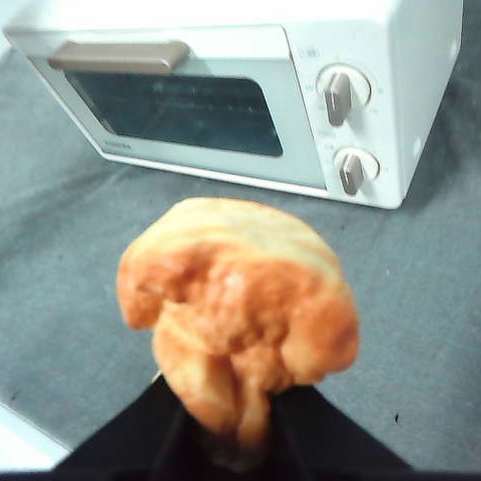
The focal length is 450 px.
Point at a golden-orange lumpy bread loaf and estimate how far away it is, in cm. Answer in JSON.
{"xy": [239, 306], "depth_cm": 7.9}
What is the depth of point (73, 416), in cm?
40.9
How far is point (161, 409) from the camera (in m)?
0.08
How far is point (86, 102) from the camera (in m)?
0.49
